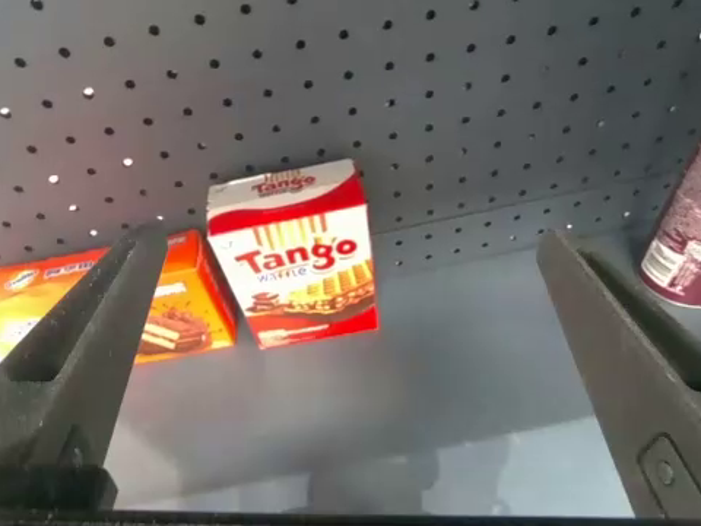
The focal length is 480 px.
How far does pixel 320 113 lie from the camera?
30.8cm

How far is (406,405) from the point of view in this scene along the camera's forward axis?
34.6 centimetres

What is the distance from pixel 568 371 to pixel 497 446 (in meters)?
0.081

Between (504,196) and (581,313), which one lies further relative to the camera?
(504,196)

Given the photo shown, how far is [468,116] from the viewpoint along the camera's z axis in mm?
332

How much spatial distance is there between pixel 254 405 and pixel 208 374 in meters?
0.050

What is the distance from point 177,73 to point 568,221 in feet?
1.074

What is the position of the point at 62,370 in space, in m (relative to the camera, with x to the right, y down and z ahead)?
(-0.047, 0.018, 0.076)

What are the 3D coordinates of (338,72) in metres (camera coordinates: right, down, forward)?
(-0.007, -0.114, 0.291)

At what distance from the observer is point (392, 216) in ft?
1.253

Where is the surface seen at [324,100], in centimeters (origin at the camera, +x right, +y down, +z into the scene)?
(-1.6, -10.2, 30.3)

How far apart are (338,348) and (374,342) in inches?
1.15

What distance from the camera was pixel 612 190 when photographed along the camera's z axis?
403 mm

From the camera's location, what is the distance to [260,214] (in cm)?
29.2

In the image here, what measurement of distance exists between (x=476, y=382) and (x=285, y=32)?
26.4 cm

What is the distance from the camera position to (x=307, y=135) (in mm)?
318

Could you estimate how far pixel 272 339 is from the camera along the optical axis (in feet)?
1.241

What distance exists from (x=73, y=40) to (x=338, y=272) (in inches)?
8.07

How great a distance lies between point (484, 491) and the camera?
0.997 ft

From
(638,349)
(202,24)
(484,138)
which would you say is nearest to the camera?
(638,349)

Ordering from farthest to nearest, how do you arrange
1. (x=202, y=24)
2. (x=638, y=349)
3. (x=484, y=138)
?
(x=484, y=138) → (x=202, y=24) → (x=638, y=349)

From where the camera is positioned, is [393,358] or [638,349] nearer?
[638,349]

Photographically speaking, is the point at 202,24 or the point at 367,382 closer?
the point at 202,24
